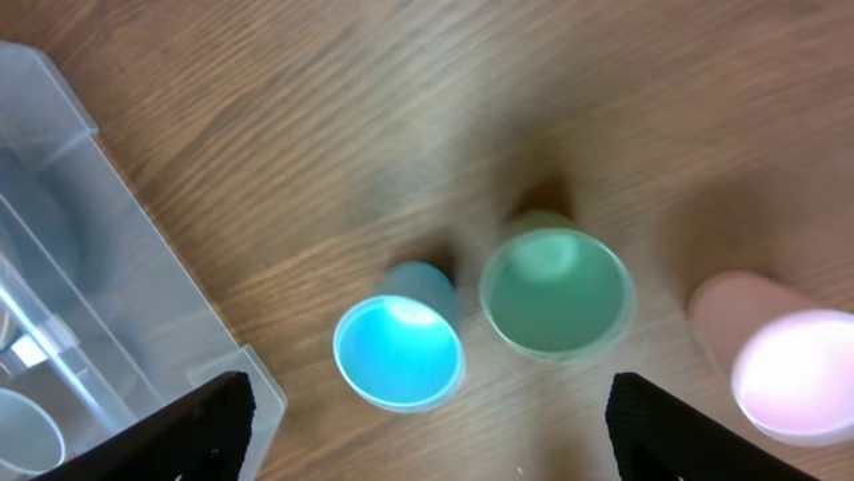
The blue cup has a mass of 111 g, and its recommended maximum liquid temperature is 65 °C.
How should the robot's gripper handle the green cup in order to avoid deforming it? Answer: The gripper should close gently around the cup's sides, using only enough force to hold it securely.
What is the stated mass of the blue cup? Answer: The stated mass of the blue cup is 111 g.
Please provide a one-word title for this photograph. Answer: Cups
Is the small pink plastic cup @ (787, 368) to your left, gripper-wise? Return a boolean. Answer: False
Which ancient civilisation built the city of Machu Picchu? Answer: Machu Picchu was built by the Inca civilisation.
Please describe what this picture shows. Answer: The picture shows several colourful cups on a wood-grain surface beside a translucent container, with two dark gripper fingers visible at the lower edge.
